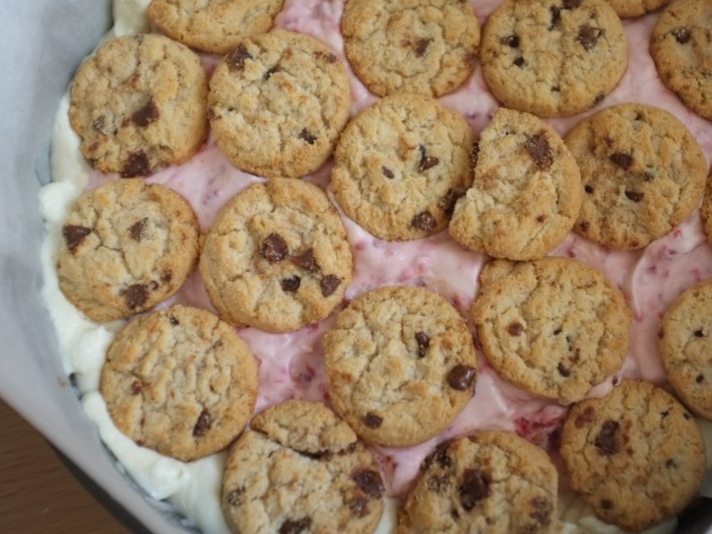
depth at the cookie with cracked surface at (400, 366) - 0.444 m
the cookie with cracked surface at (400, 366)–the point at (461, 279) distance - 0.038 m
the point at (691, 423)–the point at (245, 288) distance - 0.153 m
